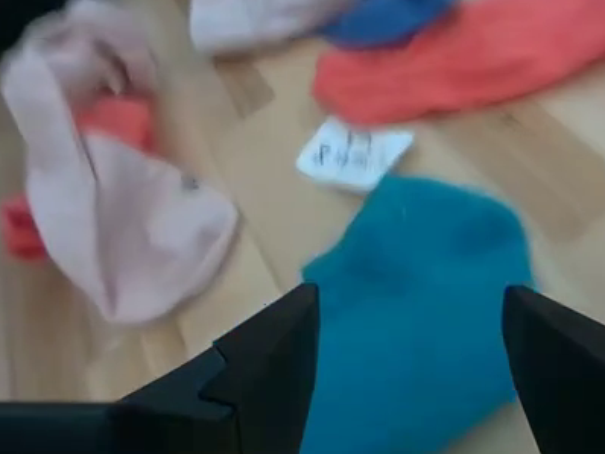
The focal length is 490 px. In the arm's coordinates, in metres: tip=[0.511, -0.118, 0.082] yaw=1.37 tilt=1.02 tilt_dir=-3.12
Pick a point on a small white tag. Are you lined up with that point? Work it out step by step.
Small white tag: pixel (351, 154)
Going straight down, the gripper lands at: (465, 384)
Offset right in the image ≈ -0.038 m
Offset up in the image ≈ 0.105 m
Image right, in the arm's axes = (cos(yaw), sin(yaw)) = (cos(1.37), sin(1.37)) = (0.199, 0.980)
Image up, in the arm's axes = (-sin(yaw), cos(yaw)) = (-0.980, 0.199)
Move = offset right * image right + offset up * image up = -0.038 * (0.199, 0.980) + 0.105 * (-0.980, 0.199) = (-0.110, -0.016) m
Target = tip + move = (0.511, -0.118) + (-0.110, -0.016) = (0.401, -0.134) m
Length of the move = sqrt((-0.110)^2 + (-0.016)^2) = 0.111 m
Lined up (within 0.02 m)? 0.111 >= 0.02, so no
